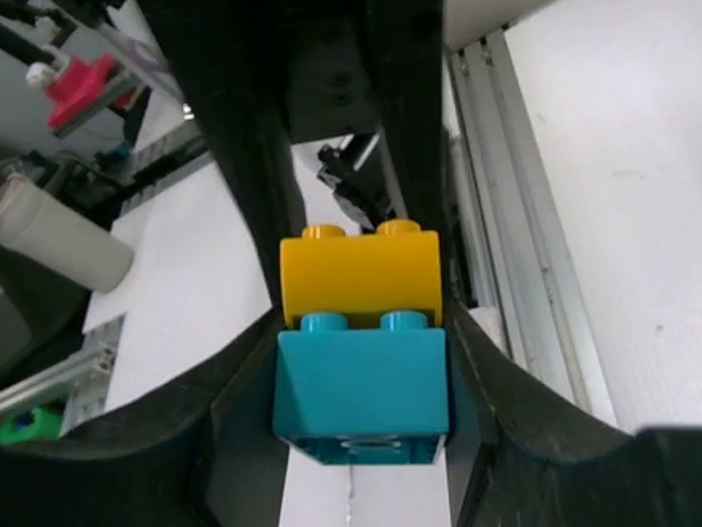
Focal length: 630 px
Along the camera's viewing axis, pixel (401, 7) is 13.3 cm out.
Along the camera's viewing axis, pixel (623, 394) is 41.4 cm out.
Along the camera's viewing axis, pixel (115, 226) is 102.4 cm out.
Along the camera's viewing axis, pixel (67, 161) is 268.0 cm out.
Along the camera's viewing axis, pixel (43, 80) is 136.8 cm out.
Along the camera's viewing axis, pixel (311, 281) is 12.6 cm out.
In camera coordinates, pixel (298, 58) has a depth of 16.0 cm.
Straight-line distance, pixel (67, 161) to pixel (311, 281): 284.8 cm.
